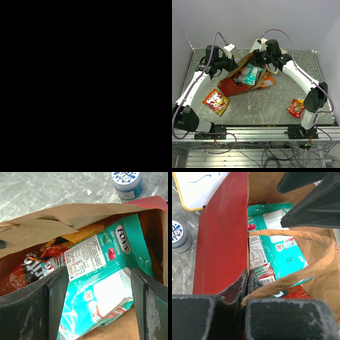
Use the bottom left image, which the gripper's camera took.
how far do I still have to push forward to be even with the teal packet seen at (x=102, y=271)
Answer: 37 mm.
